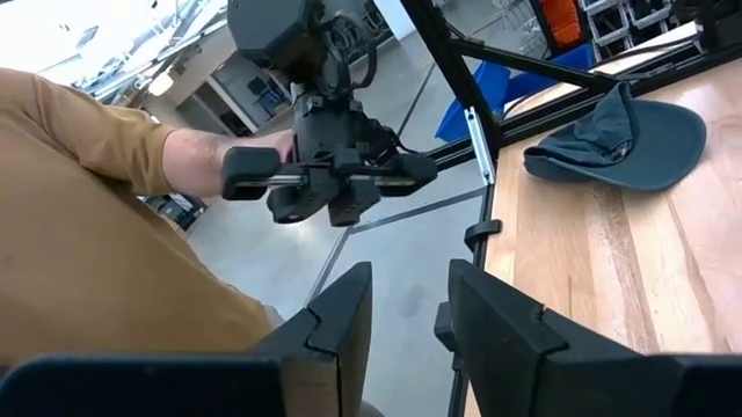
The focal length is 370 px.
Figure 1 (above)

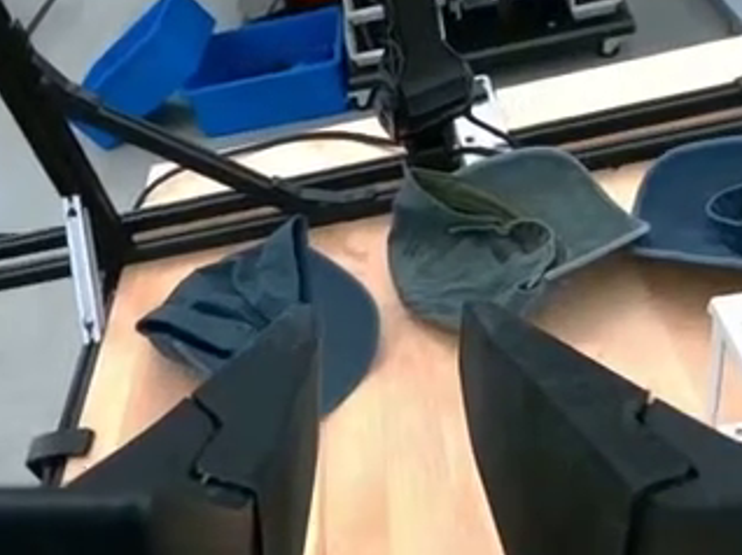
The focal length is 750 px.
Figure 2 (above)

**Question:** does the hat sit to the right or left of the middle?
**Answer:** right

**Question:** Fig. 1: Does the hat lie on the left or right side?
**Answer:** right

